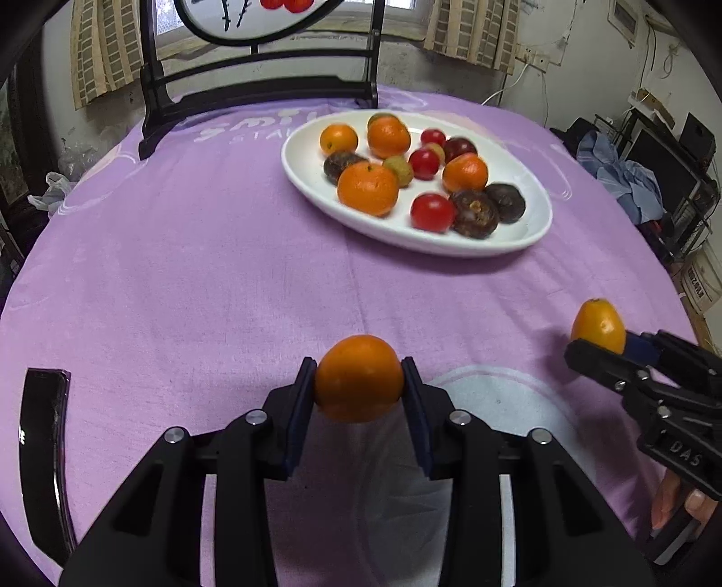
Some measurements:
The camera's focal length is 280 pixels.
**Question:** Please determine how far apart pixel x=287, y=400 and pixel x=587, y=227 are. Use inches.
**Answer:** 14.2 inches.

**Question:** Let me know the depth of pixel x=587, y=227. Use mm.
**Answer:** 243 millimeters.

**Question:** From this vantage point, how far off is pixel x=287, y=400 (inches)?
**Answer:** 3.5 inches.

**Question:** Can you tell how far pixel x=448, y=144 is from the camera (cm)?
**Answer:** 24.7 centimeters.

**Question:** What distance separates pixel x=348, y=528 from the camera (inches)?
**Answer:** 3.7 inches.

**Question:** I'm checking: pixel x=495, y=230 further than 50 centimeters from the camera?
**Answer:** No.

